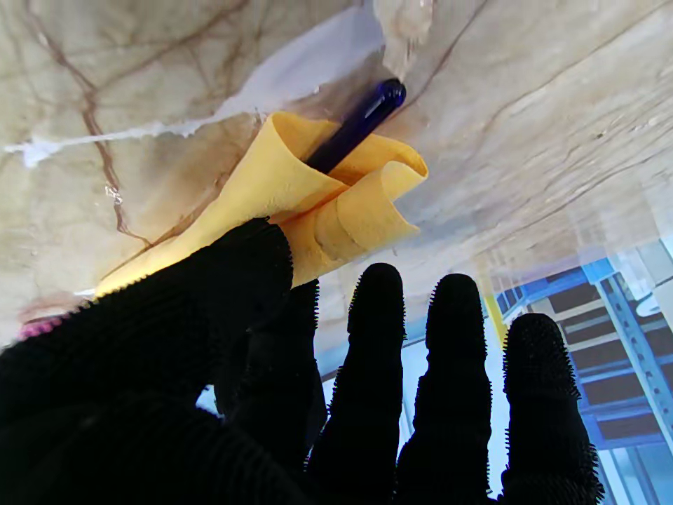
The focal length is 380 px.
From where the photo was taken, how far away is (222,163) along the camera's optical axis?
0.337 ft

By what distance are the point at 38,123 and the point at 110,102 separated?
1.5cm

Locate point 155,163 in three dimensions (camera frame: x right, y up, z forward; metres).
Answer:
(-0.044, 0.022, 0.097)

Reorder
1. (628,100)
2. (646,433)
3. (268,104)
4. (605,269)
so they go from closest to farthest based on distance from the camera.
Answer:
1. (268,104)
2. (628,100)
3. (646,433)
4. (605,269)

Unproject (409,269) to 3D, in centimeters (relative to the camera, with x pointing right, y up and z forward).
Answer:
(4.8, -1.1, 24.7)

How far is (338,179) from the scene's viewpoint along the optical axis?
0.344ft

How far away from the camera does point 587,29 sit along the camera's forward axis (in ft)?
0.267

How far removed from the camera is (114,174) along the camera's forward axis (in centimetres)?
9.8

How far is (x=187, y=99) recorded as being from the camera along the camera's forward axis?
0.080 metres

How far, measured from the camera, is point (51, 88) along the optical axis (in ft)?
0.234

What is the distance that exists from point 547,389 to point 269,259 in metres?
0.083

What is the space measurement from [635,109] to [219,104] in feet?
0.401

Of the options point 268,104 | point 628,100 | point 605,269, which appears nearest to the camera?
point 268,104

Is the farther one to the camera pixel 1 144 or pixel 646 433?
pixel 646 433

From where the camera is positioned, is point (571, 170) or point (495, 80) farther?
point (571, 170)

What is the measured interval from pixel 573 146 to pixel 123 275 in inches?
6.76

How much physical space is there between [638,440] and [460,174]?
330 millimetres

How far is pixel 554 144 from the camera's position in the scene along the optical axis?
0.414 ft

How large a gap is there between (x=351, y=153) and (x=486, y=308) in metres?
0.387

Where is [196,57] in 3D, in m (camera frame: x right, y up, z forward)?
(-0.025, 0.035, 0.071)

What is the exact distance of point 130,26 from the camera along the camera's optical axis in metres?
0.063

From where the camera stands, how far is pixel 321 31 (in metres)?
0.071

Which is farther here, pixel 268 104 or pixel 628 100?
pixel 628 100
